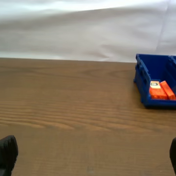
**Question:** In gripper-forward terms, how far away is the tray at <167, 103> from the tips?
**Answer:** Roughly 24.9 centimetres.

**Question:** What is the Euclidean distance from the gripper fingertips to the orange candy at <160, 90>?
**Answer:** Roughly 33.8 centimetres.

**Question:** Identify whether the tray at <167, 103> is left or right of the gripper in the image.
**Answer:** Right.

